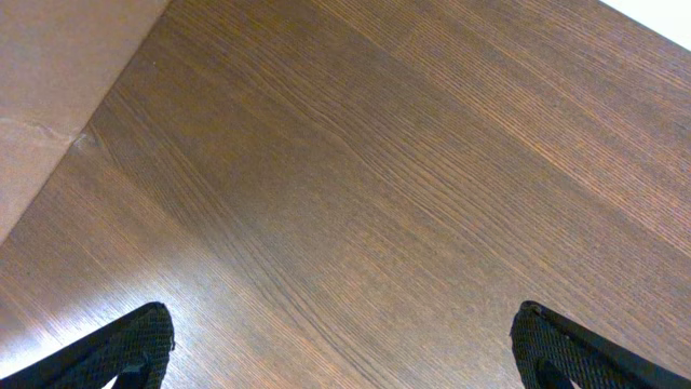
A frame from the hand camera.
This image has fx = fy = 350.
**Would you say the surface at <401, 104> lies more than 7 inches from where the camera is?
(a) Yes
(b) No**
(a) Yes

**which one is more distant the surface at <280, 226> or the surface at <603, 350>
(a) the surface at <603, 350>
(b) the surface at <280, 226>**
(b) the surface at <280, 226>

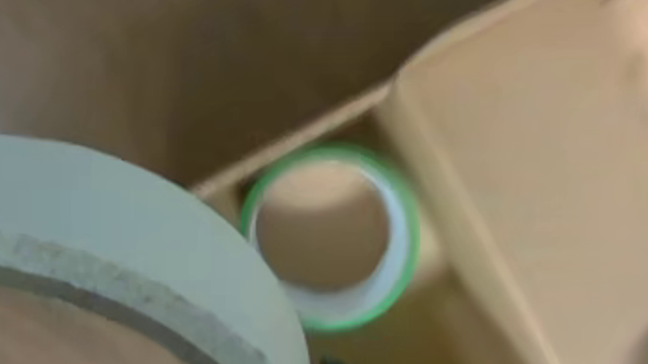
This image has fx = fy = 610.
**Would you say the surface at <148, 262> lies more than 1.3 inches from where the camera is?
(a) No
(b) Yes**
(b) Yes

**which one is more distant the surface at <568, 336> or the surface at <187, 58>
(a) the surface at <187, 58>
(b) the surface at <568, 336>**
(a) the surface at <187, 58>

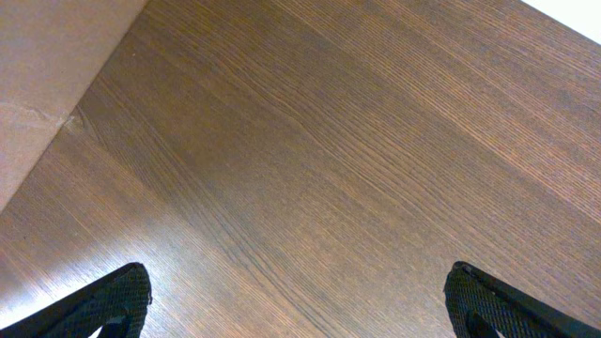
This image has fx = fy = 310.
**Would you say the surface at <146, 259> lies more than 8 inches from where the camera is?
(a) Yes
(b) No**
(a) Yes

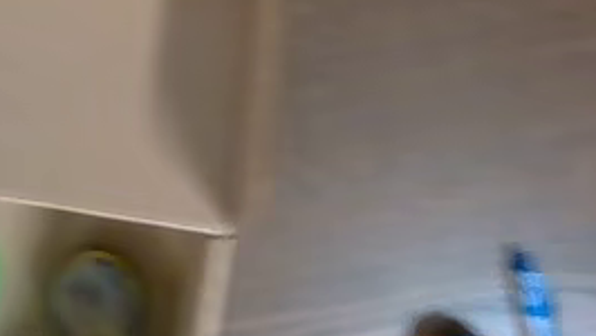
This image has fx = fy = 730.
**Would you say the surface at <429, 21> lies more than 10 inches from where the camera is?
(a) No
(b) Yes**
(b) Yes

